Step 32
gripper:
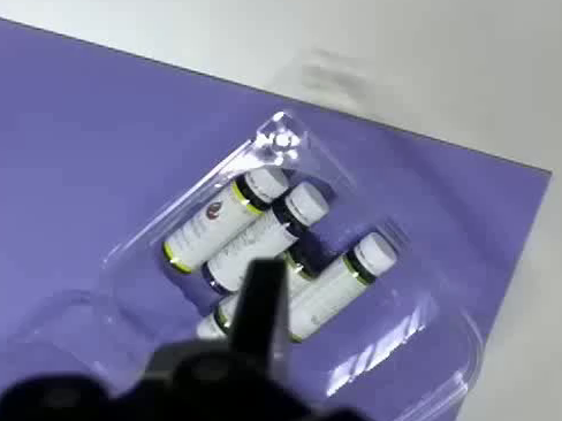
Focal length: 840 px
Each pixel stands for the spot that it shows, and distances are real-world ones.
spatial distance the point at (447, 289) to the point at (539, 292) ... 56 mm
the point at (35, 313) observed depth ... 529 mm
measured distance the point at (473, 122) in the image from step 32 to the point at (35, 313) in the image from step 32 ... 286 mm
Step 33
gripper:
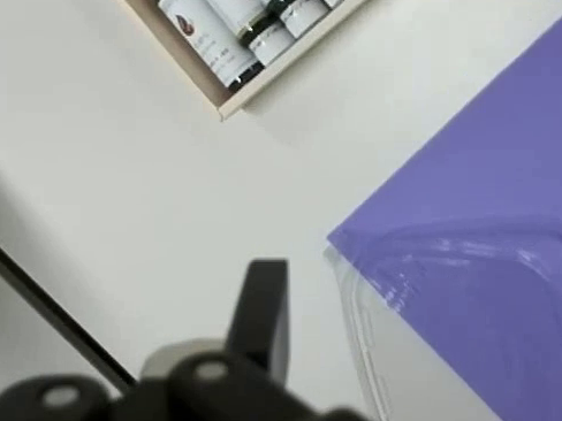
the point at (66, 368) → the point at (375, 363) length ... 244 mm
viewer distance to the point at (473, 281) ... 464 mm
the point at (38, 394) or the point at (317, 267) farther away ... the point at (317, 267)
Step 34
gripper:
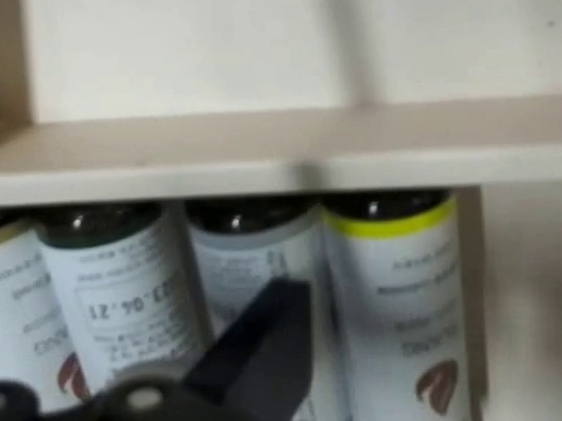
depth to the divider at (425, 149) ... 138 mm
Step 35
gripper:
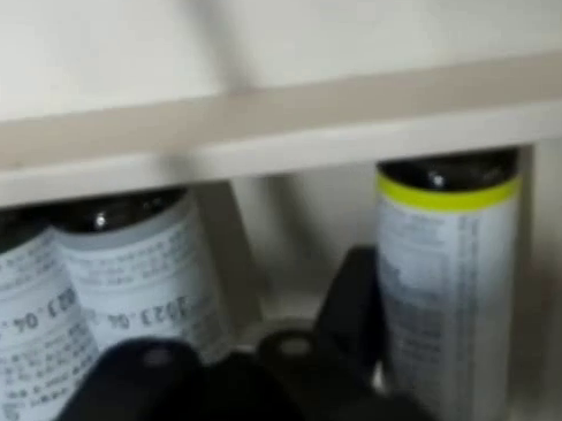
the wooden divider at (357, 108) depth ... 125 mm
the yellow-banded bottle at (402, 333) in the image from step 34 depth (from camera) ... 150 mm
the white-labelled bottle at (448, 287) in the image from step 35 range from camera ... 130 mm
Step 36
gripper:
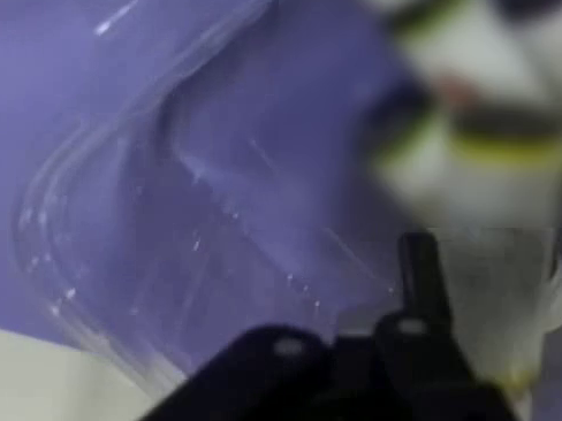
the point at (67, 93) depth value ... 231 mm
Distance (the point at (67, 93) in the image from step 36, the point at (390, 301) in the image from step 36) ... 112 mm
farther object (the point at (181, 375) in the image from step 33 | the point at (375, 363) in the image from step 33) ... the point at (375, 363) in the image from step 33
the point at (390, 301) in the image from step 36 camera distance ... 259 mm
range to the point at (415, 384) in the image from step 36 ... 107 mm
